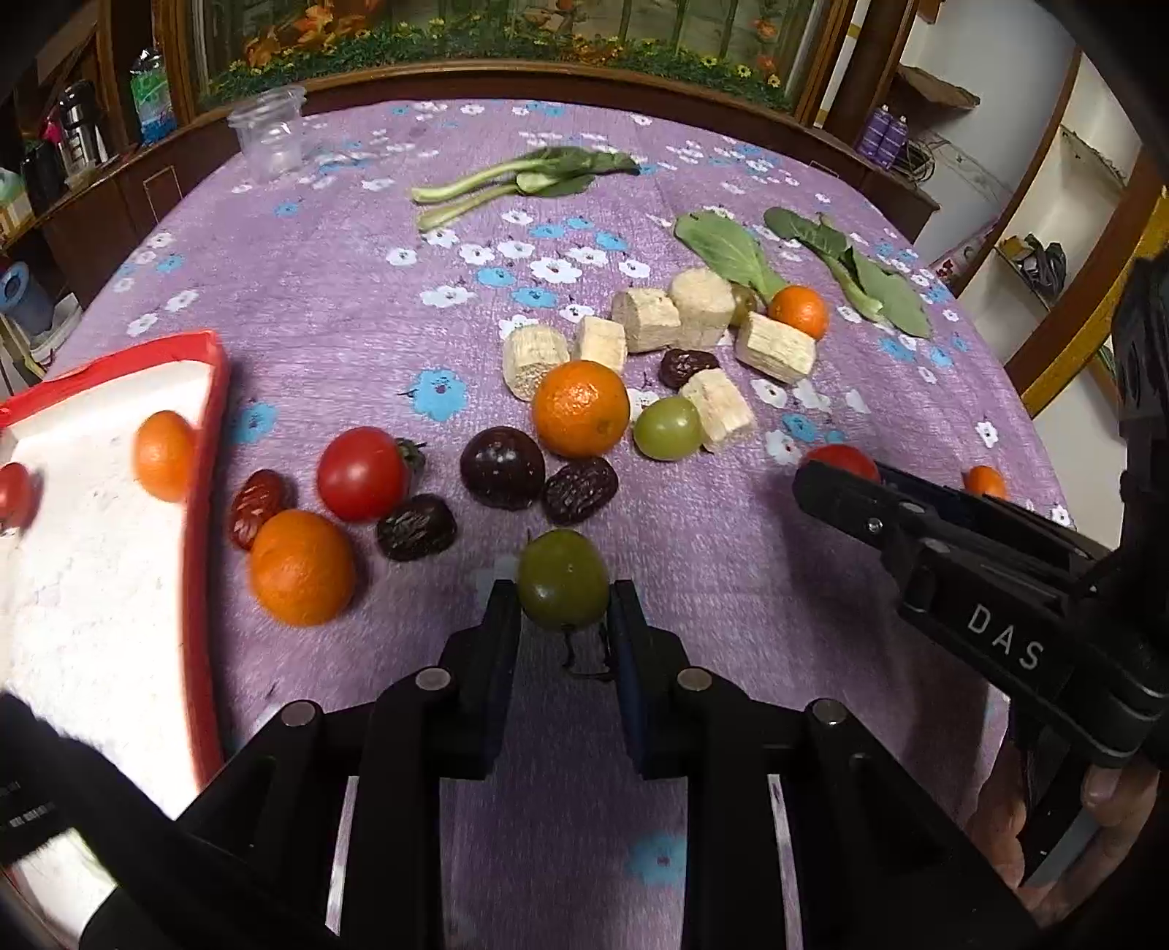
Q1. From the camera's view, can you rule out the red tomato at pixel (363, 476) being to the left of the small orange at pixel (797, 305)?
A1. no

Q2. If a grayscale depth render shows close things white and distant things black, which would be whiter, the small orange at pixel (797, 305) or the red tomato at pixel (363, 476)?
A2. the red tomato

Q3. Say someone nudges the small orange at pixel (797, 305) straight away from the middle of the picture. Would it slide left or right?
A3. right

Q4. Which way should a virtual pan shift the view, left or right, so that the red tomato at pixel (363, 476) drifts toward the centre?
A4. left

